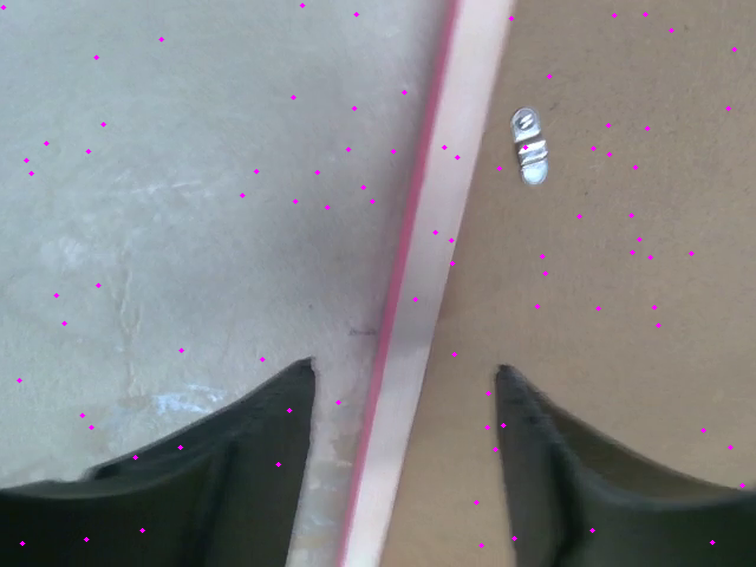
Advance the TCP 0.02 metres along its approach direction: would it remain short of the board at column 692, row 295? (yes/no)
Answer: Yes.
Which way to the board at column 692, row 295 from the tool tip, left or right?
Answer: Right.
